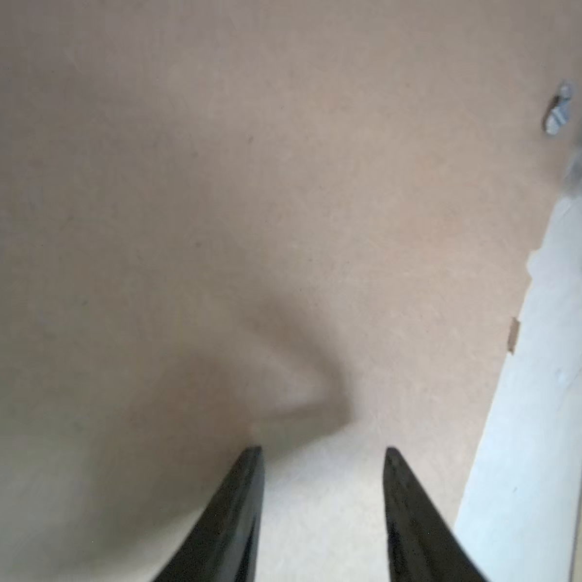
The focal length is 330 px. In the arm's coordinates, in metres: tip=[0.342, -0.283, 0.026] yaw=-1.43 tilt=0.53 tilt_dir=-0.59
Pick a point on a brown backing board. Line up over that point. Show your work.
Brown backing board: pixel (174, 202)
Going straight down, the gripper lands at: (303, 445)
Offset right in the picture ≈ -0.035 m
Offset up in the picture ≈ 0.071 m
Picture right, in the arm's axes = (cos(yaw), sin(yaw)) = (cos(-1.43), sin(-1.43)) = (0.140, -0.990)
Picture up, in the arm's axes = (-sin(yaw), cos(yaw)) = (0.990, 0.140)
Move = offset right · picture right + offset up · picture up = -0.035 · (0.140, -0.990) + 0.071 · (0.990, 0.140) = (0.065, 0.045) m
New position = tip + move = (0.342, -0.283) + (0.065, 0.045) = (0.407, -0.238) m
Length of the move = √(0.065² + 0.045²) = 0.079 m
Lined up before moving (within 0.02 m)? 0.079 ≥ 0.02, so no
